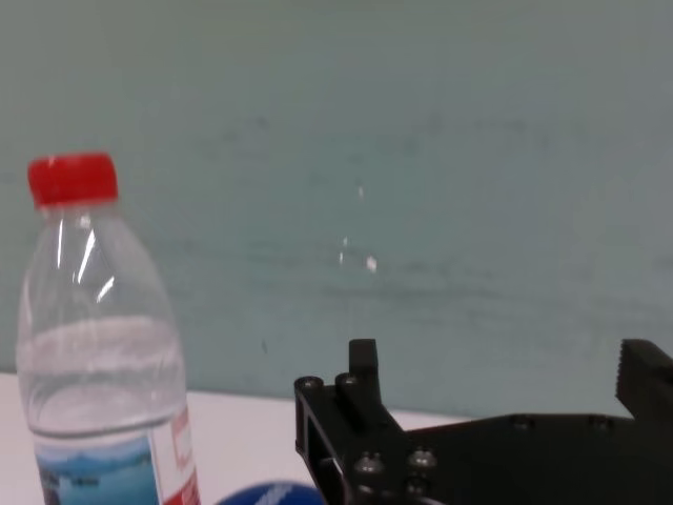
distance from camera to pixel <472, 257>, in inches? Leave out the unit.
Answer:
19.0
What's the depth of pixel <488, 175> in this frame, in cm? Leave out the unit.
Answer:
46.5
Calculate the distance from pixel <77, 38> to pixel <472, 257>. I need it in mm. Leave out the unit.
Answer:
391
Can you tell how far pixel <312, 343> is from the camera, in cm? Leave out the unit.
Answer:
55.2
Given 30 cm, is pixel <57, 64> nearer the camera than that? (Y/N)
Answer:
N
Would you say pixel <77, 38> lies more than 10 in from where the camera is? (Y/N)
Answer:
Y
